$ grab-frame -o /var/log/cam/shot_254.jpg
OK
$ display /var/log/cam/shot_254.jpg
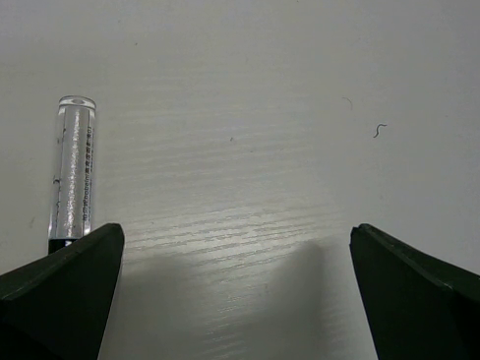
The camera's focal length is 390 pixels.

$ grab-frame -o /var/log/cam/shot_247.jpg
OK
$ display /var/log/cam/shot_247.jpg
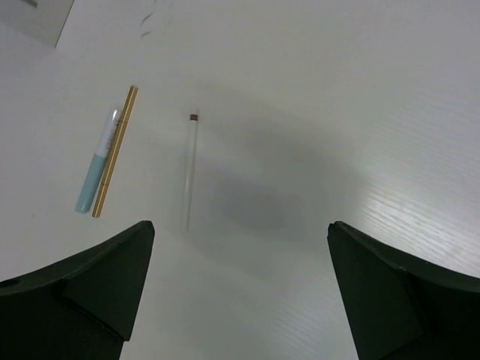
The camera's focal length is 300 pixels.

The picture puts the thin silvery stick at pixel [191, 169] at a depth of 30 cm.
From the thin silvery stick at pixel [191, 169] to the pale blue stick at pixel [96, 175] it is 12 cm.
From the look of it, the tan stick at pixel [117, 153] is 33 cm from the camera.
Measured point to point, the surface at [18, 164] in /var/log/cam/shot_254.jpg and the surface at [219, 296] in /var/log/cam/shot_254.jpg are 10 cm apart.
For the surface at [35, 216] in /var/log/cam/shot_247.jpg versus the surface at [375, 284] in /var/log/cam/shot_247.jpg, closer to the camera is the surface at [375, 284] in /var/log/cam/shot_247.jpg.
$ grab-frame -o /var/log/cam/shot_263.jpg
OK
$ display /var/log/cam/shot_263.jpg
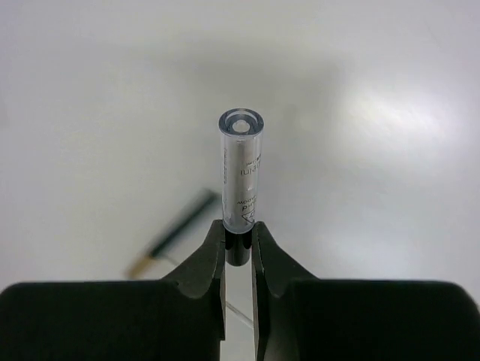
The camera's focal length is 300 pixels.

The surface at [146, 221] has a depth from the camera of 29 cm.
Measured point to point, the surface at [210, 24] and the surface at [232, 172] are 19 cm apart.
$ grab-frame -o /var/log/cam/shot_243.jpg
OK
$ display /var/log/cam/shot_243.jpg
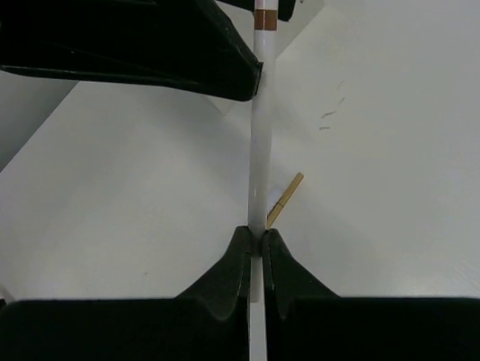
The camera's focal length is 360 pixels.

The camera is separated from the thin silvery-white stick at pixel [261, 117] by 13 cm.
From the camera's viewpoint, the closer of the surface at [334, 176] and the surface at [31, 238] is the surface at [334, 176].
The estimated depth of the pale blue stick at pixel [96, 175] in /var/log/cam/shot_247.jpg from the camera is 33 cm.
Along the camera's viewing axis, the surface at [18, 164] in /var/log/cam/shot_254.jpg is 15 cm out.
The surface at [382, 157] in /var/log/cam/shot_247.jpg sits 25 cm from the camera.
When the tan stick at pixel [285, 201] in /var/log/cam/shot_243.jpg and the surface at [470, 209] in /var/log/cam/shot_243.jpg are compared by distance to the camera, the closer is the surface at [470, 209] in /var/log/cam/shot_243.jpg.
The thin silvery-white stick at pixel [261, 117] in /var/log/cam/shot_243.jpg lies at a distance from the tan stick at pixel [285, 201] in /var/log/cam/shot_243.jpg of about 25 cm.
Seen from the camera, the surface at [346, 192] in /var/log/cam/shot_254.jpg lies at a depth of 18 cm.
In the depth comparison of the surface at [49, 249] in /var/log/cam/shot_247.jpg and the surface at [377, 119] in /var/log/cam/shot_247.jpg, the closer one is the surface at [377, 119] in /var/log/cam/shot_247.jpg.
